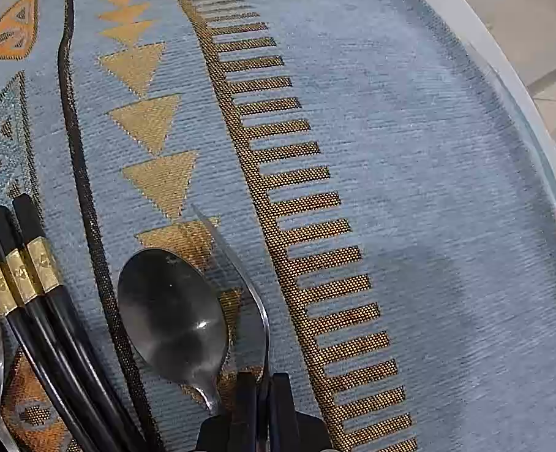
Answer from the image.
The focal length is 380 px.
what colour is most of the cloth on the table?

it's mostly a light greyish blue.

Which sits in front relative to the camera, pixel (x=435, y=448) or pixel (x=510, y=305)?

Pixel (x=435, y=448).

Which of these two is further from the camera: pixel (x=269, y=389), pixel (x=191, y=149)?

Pixel (x=191, y=149).

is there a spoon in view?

yes, there is

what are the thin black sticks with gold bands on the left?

they look like chopsticks.

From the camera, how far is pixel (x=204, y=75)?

14.4 centimeters.

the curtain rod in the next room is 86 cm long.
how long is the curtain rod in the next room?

86 cm

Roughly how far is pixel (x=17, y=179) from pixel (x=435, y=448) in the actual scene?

19.3 centimeters.

